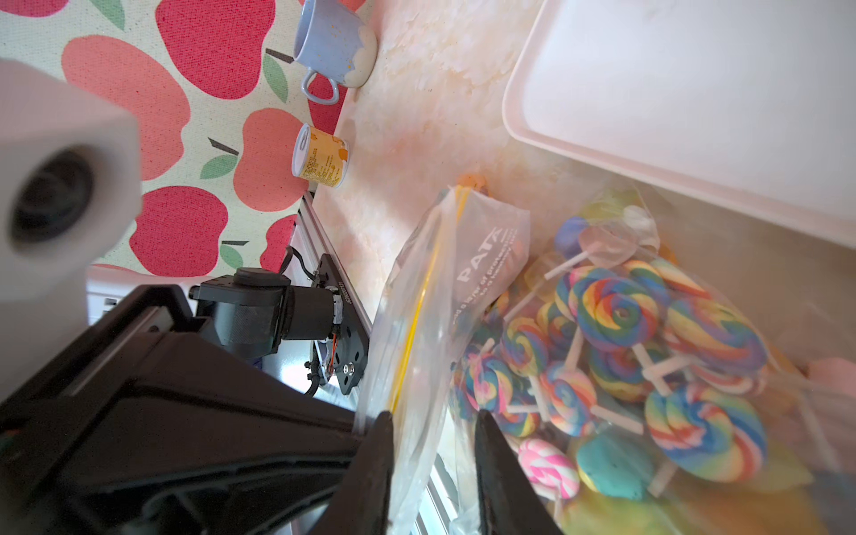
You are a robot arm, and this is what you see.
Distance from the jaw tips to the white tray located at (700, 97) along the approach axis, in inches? About 3.6 in along the axis.
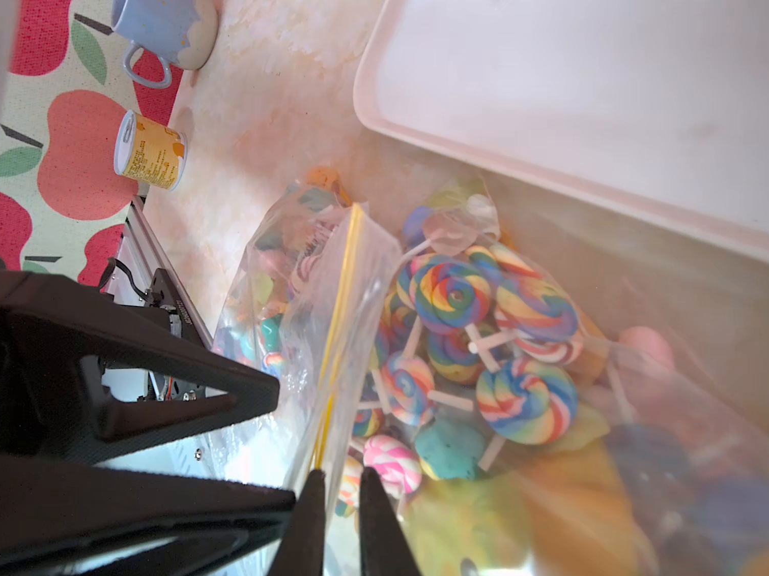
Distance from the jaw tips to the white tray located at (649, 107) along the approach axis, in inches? About 3.2 in along the axis.
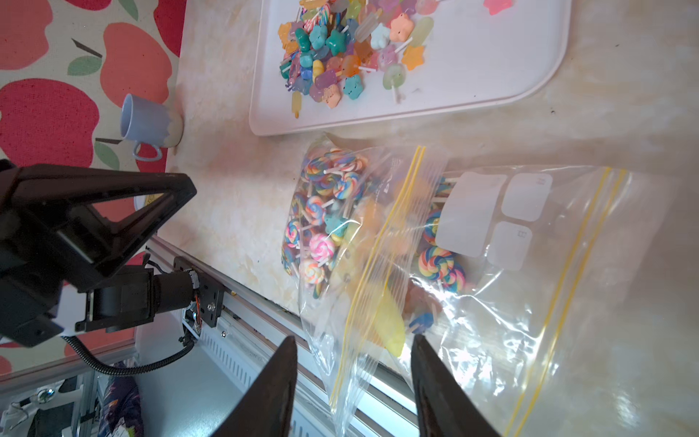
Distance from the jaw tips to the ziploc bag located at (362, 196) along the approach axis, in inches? About 4.8 in along the axis.
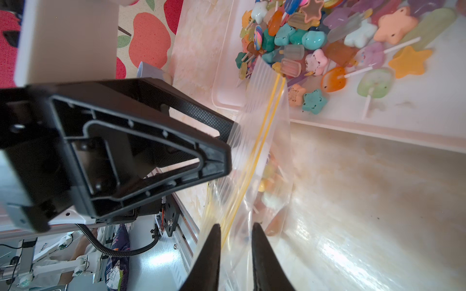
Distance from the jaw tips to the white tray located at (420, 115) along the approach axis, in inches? About 2.0 in along the axis.
